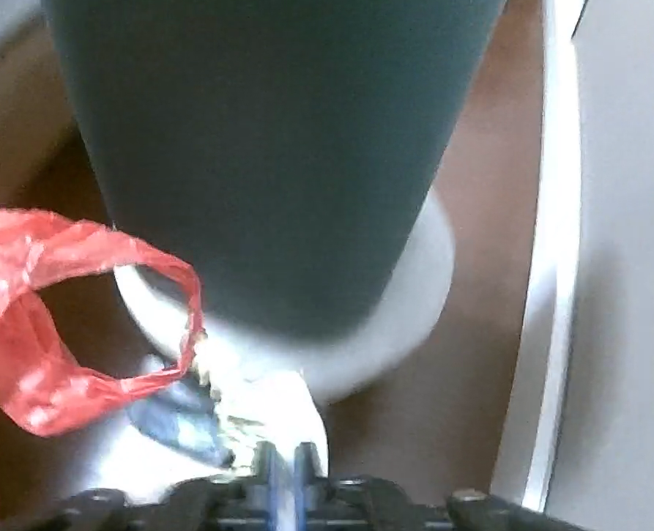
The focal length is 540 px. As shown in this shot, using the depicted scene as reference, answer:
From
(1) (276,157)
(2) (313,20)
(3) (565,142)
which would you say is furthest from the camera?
(3) (565,142)

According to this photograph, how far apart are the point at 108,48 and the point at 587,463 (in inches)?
15.46

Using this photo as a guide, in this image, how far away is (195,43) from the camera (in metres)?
0.213

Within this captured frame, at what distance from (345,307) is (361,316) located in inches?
1.26

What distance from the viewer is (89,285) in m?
0.581

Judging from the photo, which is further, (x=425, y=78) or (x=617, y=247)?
(x=617, y=247)

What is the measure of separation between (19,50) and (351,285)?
35.8 cm

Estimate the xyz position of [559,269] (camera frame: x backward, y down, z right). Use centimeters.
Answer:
(-55.9, -0.1, 25.2)

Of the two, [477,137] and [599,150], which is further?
[477,137]

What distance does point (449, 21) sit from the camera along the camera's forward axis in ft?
0.628

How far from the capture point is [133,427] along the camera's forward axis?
0.494 m

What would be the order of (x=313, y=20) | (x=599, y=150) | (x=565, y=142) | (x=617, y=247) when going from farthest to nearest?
1. (x=565, y=142)
2. (x=599, y=150)
3. (x=617, y=247)
4. (x=313, y=20)

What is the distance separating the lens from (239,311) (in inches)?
15.09

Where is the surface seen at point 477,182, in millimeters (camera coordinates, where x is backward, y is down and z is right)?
(-774, -125, 219)

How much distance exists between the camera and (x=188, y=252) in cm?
34.4

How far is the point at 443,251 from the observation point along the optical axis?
474 millimetres

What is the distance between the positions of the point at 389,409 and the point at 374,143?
0.387 metres

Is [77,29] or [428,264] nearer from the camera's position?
[77,29]

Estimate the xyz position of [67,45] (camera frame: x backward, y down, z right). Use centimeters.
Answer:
(-24.1, -11.6, -12.8)

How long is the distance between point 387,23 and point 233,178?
0.122 metres

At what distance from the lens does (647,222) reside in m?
0.378

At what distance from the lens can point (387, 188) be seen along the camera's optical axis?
0.903 feet
